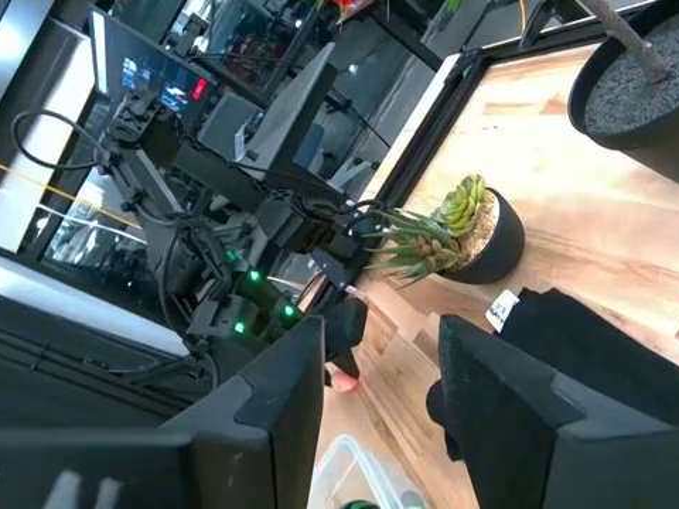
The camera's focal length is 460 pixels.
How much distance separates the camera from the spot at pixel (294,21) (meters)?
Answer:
3.583 meters
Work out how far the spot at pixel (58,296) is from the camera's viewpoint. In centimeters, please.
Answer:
325.1 centimeters
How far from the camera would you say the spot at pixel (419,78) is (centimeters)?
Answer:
341.5 centimeters
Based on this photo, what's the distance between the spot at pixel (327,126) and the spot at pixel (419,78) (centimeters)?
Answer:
77.6 centimeters
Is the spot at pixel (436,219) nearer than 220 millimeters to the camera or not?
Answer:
No
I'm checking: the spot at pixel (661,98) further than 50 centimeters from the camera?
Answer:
No
